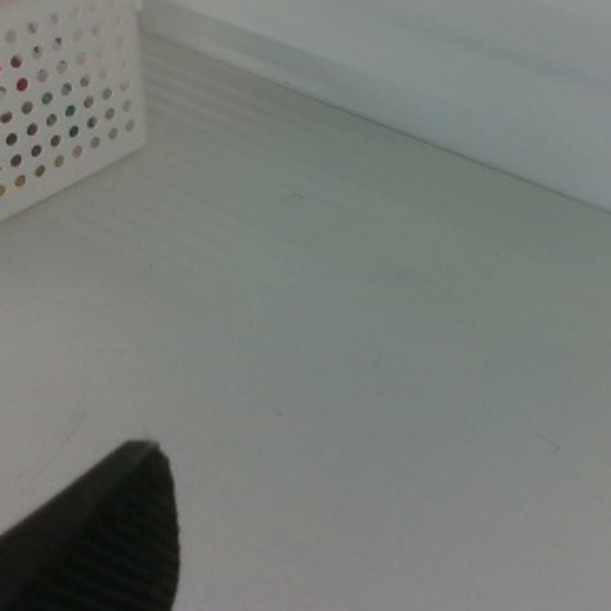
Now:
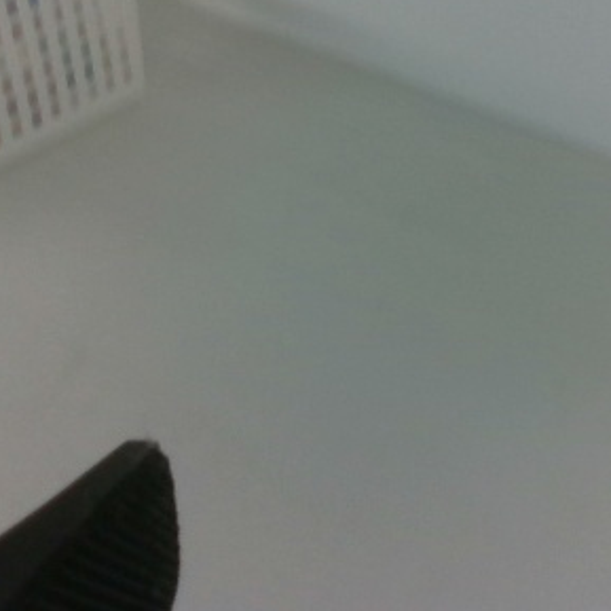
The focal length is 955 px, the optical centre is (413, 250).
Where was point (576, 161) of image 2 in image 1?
[573, 208]
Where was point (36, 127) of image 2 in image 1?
[40, 177]
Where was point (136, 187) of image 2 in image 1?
[138, 236]
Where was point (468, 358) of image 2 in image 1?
[467, 408]
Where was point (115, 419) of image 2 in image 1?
hidden
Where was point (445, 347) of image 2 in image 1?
[444, 398]
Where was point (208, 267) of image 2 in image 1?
[209, 317]
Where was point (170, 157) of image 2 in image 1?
[172, 206]
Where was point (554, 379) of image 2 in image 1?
[553, 430]
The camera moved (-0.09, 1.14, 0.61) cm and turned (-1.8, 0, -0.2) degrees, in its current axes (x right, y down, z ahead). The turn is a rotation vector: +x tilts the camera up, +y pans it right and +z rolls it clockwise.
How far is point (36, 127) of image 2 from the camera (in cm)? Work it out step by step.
In image 1: (40, 177)
Lens distortion: small
With the camera's turn undone = (40, 177) rotated by (1.8, 0, 0.2) degrees = (39, 145)
Parallax in y = 145 − 127 = 18 px
Pixels from centre = 145 − 250 = -105 px
Depth = (focal length × move down − pixels from centre × move ahead) / parallax = (955 × 1.14 − (-105) × 0.61) / 18 = (1088.7 − (-64.05)) / 18 = 1152.75 / 18 = 64.0 cm
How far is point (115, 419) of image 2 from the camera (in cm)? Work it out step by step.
In image 1: hidden, so can't triangulate
Depth by eye ≈ 45.9 cm
